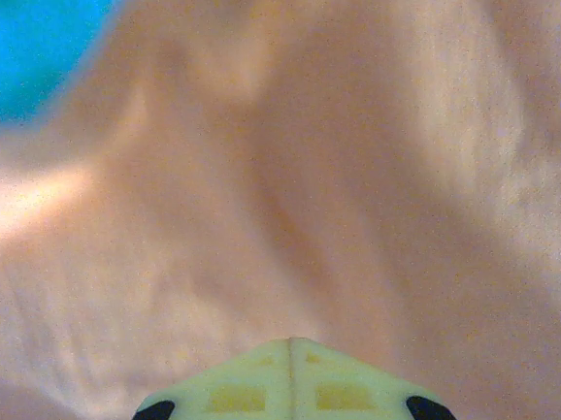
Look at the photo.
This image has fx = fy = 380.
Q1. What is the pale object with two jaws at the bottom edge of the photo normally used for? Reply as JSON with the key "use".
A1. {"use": "gripping and holding objects"}

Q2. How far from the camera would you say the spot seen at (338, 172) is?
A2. approx. 6 inches

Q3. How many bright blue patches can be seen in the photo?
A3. Just one

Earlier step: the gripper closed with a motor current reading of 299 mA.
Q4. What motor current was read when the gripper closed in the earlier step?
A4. The motor current reading was 299 mA.

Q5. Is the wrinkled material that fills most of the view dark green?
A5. No, the wrinkled material is a peachy beige, not dark green.

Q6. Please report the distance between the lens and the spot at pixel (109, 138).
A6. approx. 7 inches

